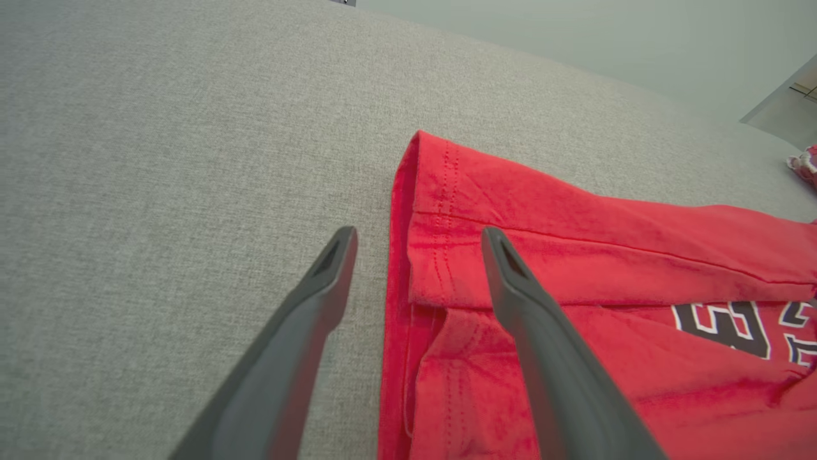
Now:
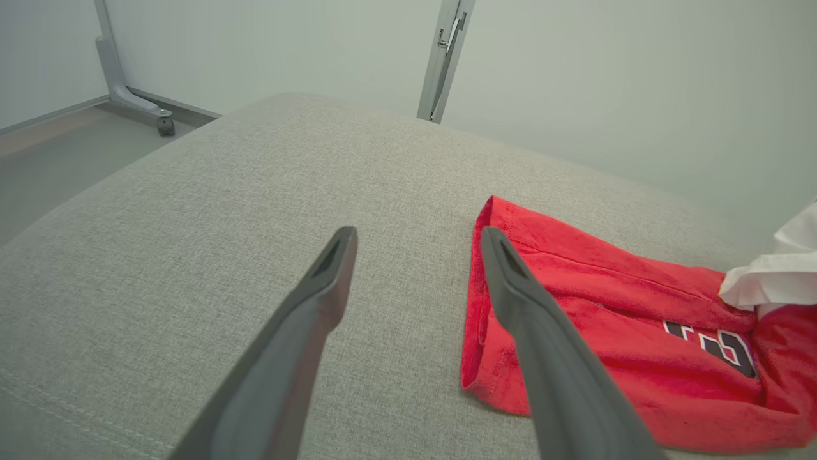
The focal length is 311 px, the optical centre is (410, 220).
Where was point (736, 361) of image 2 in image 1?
[750, 337]
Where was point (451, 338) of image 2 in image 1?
[357, 426]
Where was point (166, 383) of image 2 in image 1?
out of view
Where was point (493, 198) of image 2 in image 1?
[420, 136]
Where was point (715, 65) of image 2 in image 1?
out of view
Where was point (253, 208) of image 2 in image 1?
out of view
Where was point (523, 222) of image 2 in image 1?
[472, 180]
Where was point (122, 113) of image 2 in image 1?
out of view
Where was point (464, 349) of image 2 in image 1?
[382, 445]
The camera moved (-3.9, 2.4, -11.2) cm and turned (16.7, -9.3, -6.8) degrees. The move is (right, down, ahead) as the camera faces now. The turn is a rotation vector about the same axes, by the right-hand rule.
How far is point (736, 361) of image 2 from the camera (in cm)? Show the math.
Match in image 1: (750, 337)
Lens distortion: too large to triangulate
Depth ≈ 21.4 cm
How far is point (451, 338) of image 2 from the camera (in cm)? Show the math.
Match in image 1: (357, 426)
Lens distortion: small
Corrected for the turn = (357, 426) rotated by (-16.7, 9.3, 6.8) degrees = (364, 577)
Parallax in y = 577 - 338 = 239 px
Pixels from centre = 577 - 220 = 357 px
Depth = (focal length * move down - pixels from centre * move ahead) / parallax = (311 * 2.4 - 357 * (-11.2)) / 239 = (746.4 - (-3998.4)) / 239 = 4744.8 / 239 = 19.9 cm
